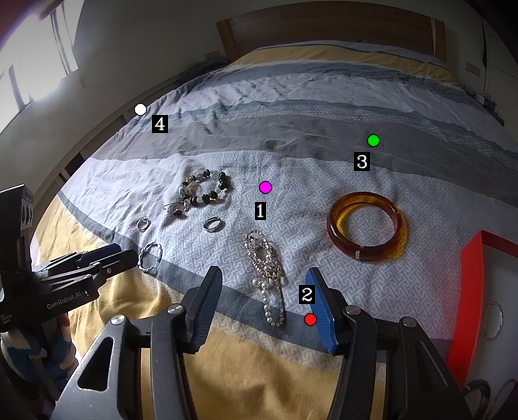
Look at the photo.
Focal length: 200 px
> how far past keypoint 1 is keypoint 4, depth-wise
98.9 centimeters
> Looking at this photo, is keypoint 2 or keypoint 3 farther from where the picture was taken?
Keypoint 3
